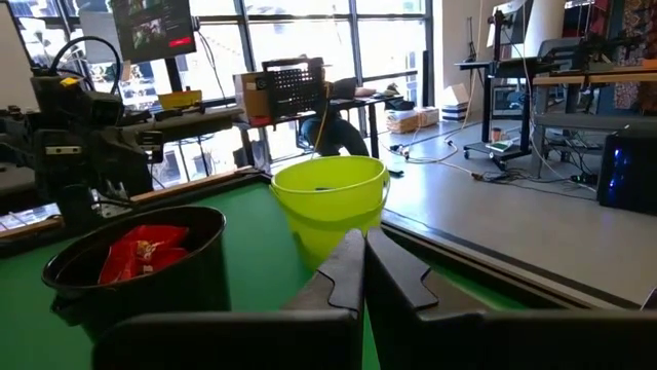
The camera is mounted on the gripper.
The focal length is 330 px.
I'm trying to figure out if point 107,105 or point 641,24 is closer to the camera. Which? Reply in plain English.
Of point 107,105 and point 641,24, the lower depth value goes to point 107,105.

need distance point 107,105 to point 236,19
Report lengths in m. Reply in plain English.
The estimated distance from point 236,19 to point 107,105 is 3.3 m.

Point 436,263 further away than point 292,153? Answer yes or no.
No.

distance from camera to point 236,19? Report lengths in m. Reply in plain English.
Point 236,19 has a depth from the camera of 3.3 m.

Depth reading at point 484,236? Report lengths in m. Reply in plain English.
The distance between the lens and point 484,236 is 2.1 m.

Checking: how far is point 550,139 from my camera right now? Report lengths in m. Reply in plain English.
Point 550,139 has a depth from the camera of 3.2 m.

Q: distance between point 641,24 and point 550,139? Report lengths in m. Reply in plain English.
The segment joining point 641,24 and point 550,139 has a length of 1.1 m.

